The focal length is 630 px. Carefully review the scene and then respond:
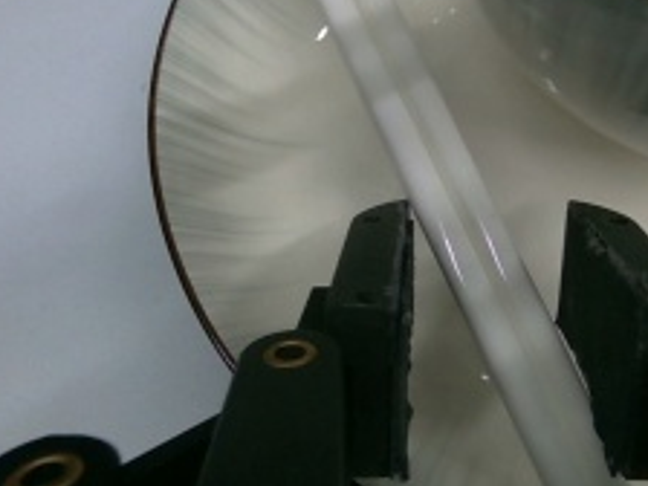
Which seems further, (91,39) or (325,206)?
(91,39)

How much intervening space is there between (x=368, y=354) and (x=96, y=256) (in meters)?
0.093

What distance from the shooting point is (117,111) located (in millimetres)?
160

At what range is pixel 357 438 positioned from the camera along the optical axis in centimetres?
7.3

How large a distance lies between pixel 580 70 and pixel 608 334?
3.6cm

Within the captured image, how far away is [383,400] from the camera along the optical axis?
72 millimetres

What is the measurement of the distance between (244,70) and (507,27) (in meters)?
0.063

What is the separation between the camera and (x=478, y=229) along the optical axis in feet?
0.288

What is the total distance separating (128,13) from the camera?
171 millimetres

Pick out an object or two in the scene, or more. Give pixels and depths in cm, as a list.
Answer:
- saucer [258,157]: 13.2 cm
- stick [429,157]: 9.2 cm

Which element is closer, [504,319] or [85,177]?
[504,319]

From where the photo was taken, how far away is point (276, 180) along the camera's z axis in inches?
5.21

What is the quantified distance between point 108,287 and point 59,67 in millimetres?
62

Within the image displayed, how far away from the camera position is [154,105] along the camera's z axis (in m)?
0.119

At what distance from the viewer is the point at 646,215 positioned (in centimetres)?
12.0

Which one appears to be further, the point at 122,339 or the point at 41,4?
the point at 41,4

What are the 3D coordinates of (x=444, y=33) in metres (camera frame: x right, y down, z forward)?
(0.028, -0.050, 0.144)

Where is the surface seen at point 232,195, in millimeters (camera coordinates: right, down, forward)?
(-17, -9, 125)
